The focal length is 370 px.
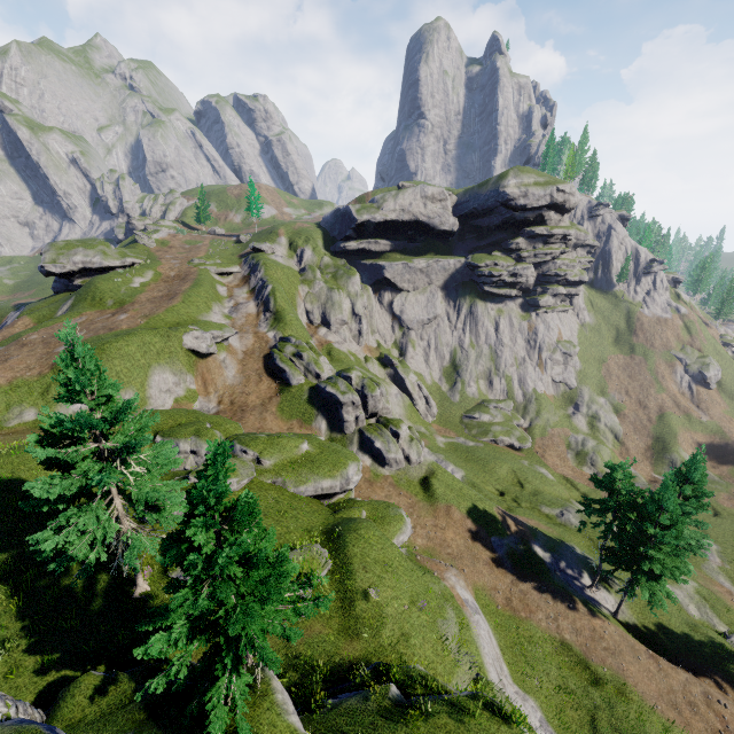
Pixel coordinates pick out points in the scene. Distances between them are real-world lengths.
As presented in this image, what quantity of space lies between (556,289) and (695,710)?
6387 cm

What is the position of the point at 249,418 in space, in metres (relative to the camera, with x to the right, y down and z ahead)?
(-12.31, 5.35, 38.44)

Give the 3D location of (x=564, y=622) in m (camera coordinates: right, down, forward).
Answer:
(14.89, 19.21, 27.62)

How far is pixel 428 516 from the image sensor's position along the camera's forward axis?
33.7m

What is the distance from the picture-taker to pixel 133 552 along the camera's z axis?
15.4 meters

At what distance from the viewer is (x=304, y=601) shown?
11594 mm

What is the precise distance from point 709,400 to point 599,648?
68313 mm

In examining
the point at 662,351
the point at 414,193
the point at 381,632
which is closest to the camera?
the point at 381,632

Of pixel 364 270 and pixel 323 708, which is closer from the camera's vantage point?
pixel 323 708

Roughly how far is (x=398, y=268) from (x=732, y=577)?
201ft

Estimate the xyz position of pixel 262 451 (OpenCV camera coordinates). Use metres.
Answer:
(-7.39, 5.94, 25.84)

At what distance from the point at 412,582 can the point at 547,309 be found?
222 feet

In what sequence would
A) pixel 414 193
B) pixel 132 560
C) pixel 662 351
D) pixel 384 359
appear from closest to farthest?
pixel 132 560
pixel 384 359
pixel 414 193
pixel 662 351

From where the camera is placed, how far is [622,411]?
69.6m

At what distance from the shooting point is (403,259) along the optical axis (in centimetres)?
7000

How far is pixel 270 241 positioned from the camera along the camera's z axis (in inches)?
2756

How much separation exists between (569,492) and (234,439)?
159ft

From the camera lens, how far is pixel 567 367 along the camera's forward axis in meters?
71.6

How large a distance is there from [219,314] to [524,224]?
5584cm

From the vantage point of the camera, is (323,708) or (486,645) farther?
(486,645)

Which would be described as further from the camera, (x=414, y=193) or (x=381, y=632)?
(x=414, y=193)

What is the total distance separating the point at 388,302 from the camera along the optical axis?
233 ft

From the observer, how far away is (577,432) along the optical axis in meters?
65.6
